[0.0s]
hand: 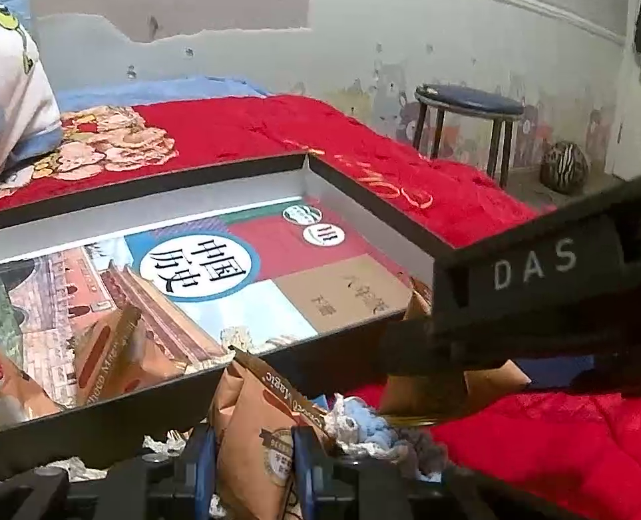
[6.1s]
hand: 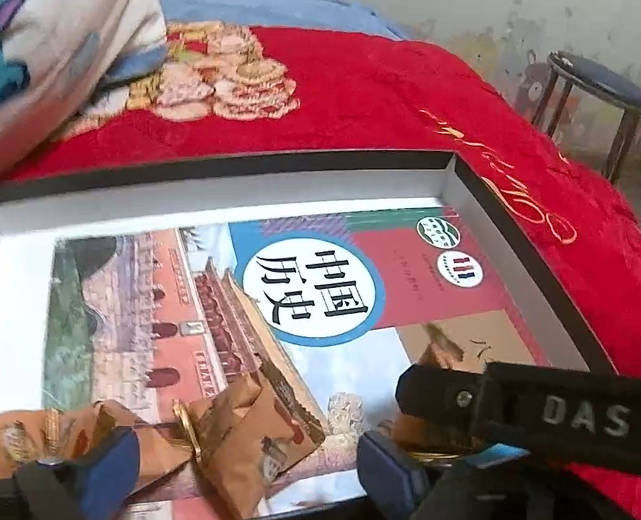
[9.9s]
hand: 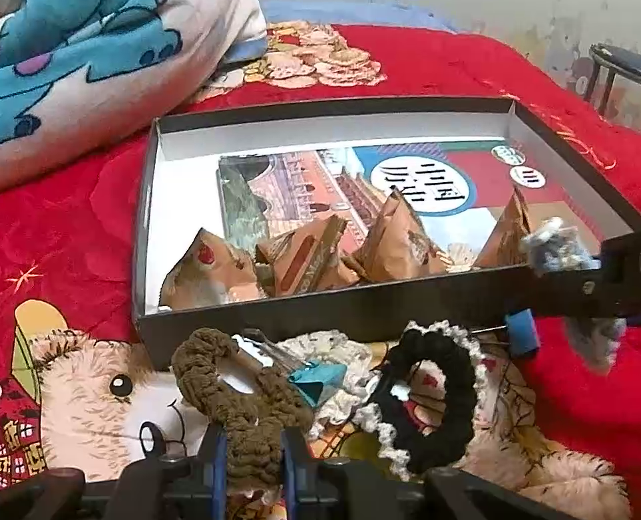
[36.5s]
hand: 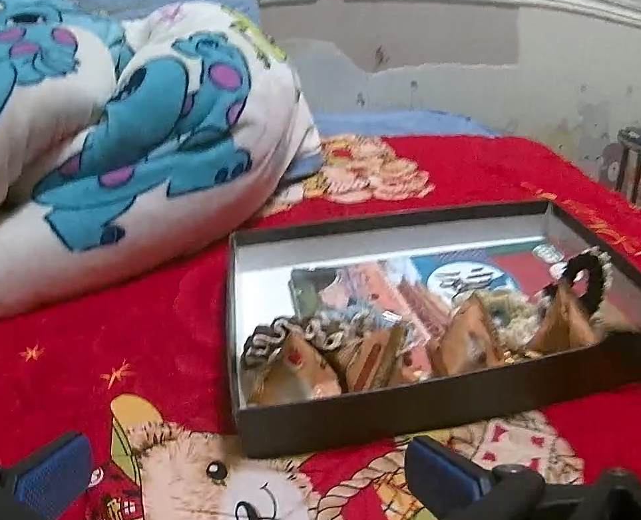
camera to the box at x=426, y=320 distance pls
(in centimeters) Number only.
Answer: 36
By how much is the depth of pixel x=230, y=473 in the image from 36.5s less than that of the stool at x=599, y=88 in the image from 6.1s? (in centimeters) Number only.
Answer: 71
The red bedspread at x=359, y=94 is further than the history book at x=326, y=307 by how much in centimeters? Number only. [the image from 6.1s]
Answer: 22
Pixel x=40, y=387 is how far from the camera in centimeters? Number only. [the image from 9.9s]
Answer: 22
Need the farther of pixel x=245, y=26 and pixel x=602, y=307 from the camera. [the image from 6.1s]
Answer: pixel x=245, y=26
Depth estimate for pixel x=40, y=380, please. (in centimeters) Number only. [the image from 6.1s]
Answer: 20
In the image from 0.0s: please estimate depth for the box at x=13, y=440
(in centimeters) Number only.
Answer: 15
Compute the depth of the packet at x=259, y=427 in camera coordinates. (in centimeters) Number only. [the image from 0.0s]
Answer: 13
